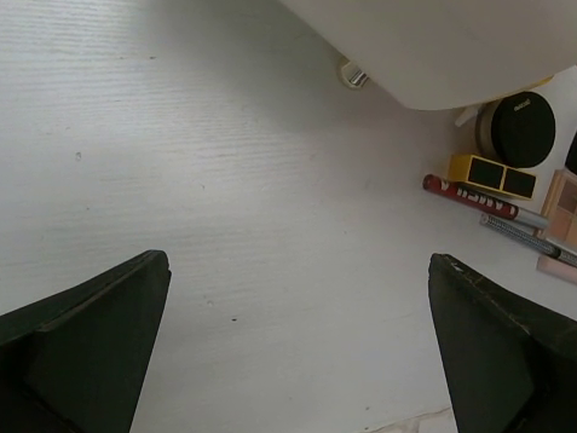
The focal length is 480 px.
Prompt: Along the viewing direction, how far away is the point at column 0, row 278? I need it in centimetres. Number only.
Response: 28.1

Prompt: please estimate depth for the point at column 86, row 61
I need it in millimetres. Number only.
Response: 285

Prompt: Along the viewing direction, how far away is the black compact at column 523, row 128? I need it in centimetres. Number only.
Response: 36.9

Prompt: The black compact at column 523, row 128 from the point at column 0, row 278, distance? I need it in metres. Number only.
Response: 0.380

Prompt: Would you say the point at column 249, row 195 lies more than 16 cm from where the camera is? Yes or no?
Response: Yes

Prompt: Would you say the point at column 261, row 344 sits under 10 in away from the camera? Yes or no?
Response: No

